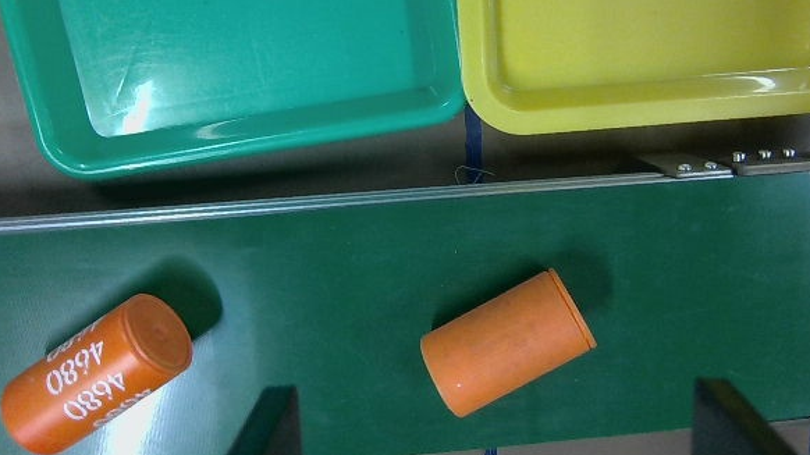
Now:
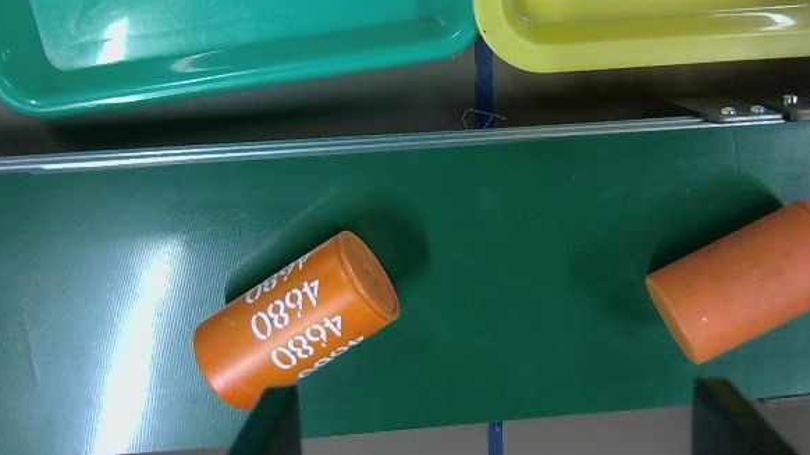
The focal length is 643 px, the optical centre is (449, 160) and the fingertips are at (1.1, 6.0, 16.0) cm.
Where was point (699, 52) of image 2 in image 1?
[668, 114]
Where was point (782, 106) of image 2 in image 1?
[732, 162]
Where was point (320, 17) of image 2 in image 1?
[329, 88]
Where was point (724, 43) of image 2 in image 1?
[689, 106]
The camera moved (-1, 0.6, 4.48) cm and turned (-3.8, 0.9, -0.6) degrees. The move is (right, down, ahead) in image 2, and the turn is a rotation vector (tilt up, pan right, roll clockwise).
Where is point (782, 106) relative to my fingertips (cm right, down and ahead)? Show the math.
Match in image 1: (732, 162)
Lens distortion: small
With the camera's turn undone = (732, 162) rotated by (3.8, -0.9, 0.6) degrees = (721, 122)
Shift in x = 721 − 782 = -61 px
Pixels from centre = 721 − 449 = 272 px
Depth = (focal length × move right − pixels from centre × move ahead) ÷ shift = (643 × (-1) − 272 × 4.48) ÷ (-61) = (-643 − 1218.56) ÷ (-61) = -1861.56 ÷ (-61) = 30.5 cm
Right of the camera = (x − centre x) × depth ÷ focal length = (782 − 449) × 30.5 ÷ 643 = 15.8 cm
Down from the camera = (y − centre y) × depth ÷ focal length = (106 − 160) × 30.5 ÷ 643 = -2.6 cm
Offset = (right, down, depth) − fingertips = (15.8, -2.6, 30.5) − (1.1, 6.0, 16.0) = (14.7, -8.6, 14.5) cm
Would closing now pinch that exact spot? no
